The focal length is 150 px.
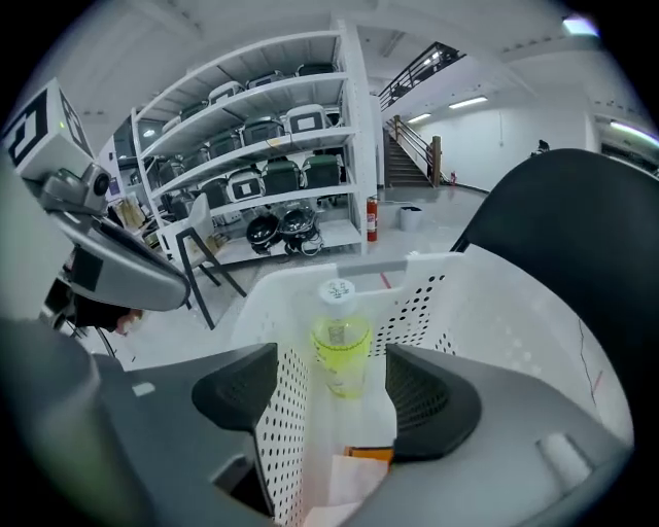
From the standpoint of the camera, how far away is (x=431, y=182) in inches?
126.91

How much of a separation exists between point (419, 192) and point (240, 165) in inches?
126.98

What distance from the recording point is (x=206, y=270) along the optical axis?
118.2cm

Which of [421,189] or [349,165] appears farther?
[421,189]

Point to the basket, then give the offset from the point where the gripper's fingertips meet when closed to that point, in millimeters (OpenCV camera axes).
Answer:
(454, 309), offset (177, 2, 69)

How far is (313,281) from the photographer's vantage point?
0.173 meters

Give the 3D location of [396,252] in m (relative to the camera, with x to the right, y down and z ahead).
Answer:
(0.628, -0.149, 1.386)

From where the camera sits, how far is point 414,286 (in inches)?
6.96

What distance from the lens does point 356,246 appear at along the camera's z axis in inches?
60.81

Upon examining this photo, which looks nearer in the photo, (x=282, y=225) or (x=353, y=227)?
(x=282, y=225)

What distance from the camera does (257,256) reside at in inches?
53.47

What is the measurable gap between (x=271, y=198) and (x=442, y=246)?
166.5cm

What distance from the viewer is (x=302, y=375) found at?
0.700 feet

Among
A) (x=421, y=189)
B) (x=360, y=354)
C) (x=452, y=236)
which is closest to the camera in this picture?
(x=360, y=354)

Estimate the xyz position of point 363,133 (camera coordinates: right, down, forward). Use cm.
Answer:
(31.4, -124.7, 114.9)

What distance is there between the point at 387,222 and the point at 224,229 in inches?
83.23

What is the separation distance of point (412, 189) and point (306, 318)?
3.865 meters

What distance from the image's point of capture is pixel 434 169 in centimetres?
295.9
